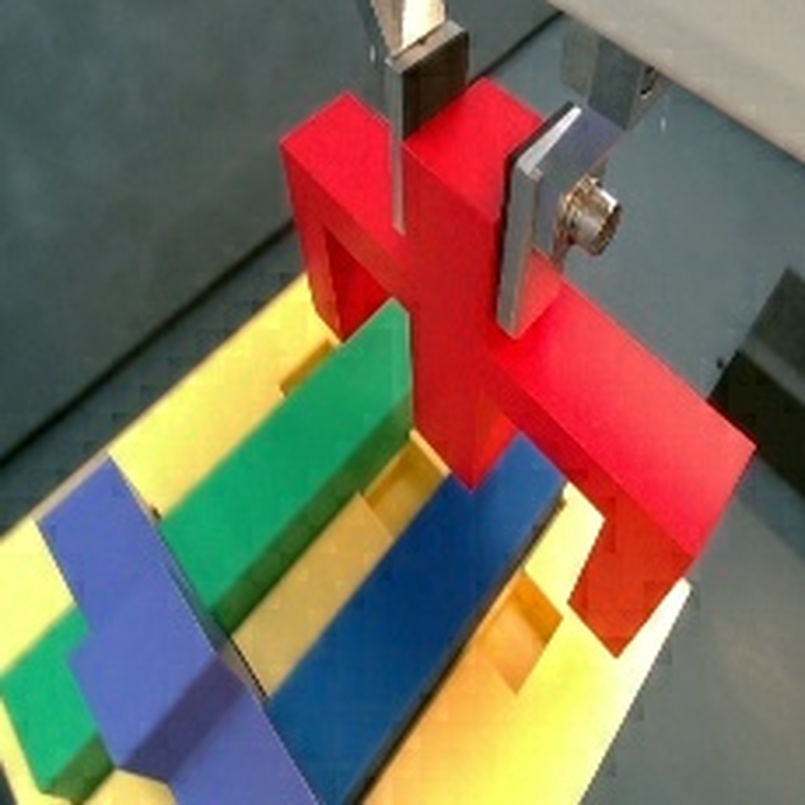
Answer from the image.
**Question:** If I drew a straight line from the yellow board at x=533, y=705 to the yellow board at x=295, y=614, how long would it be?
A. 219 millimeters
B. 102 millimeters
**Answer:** B

